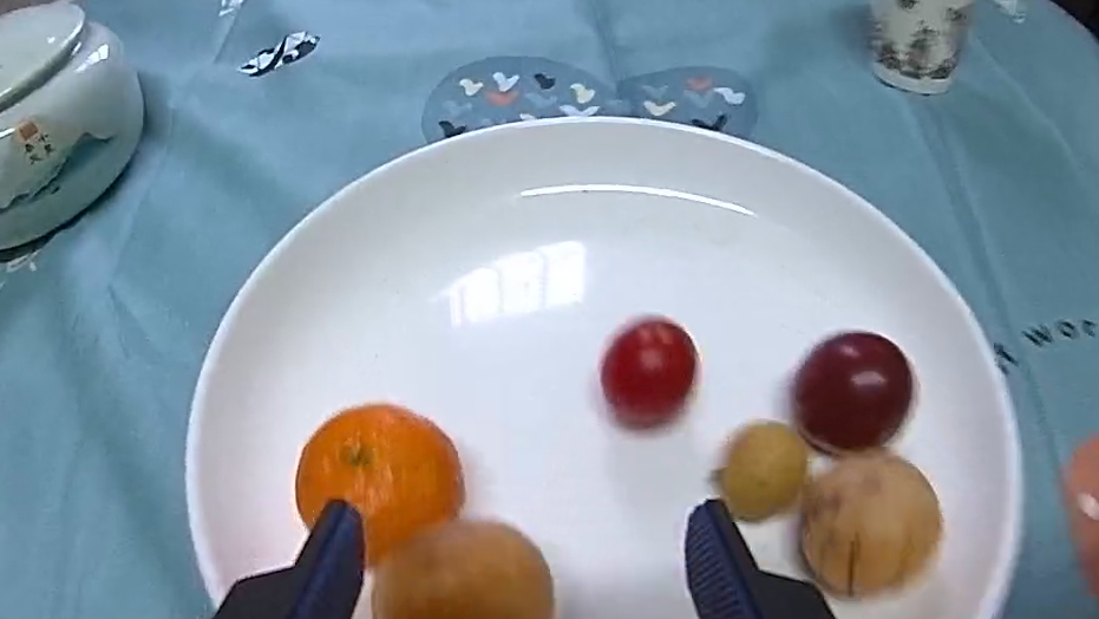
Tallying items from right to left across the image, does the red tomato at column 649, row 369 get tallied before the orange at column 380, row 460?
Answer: Yes.
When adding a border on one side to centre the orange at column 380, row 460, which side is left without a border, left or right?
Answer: Right.
